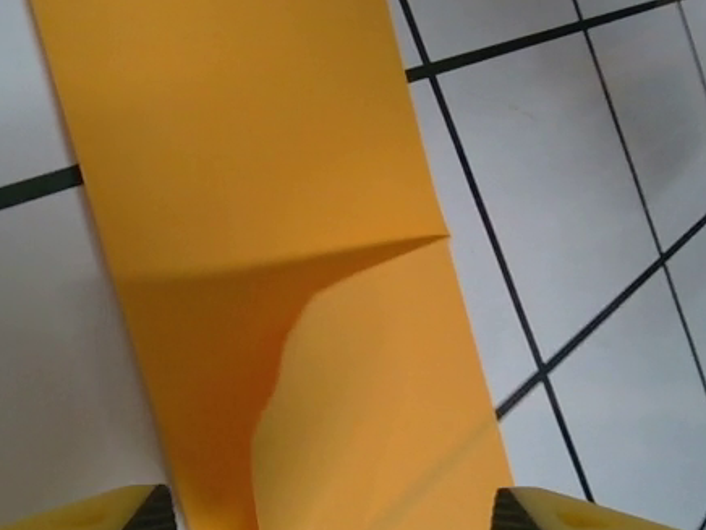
(1) Find the real distance, not the image one, between the spot at column 374, row 23 and the spot at column 89, row 281. (Unit: centimetres) A rough figure will do. Leave out the unit.
Solution: 11
(2) Find the real distance, not the image one, between the spot at column 635, row 462 and the spot at column 57, row 88. (Unit: centimetres) A rough figure will do. Leave out the unit.
Solution: 22
(3) Find the real distance, not the image one, between the spot at column 255, row 339 and the spot at column 544, row 333. (Unit: centimetres) A rough figure will do. Leave out the unit.
Solution: 11
